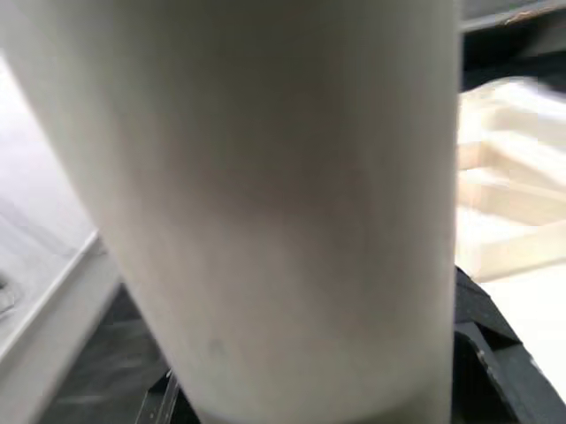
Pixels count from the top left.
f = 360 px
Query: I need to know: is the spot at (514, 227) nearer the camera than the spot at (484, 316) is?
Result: Nope
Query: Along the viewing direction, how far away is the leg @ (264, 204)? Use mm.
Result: Close to 56 mm.
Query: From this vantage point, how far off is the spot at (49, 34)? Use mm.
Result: Roughly 47 mm from the viewpoint.
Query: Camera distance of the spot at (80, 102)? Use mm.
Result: Roughly 50 mm.
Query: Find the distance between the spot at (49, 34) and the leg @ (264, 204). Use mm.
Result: Roughly 36 mm in a straight line.
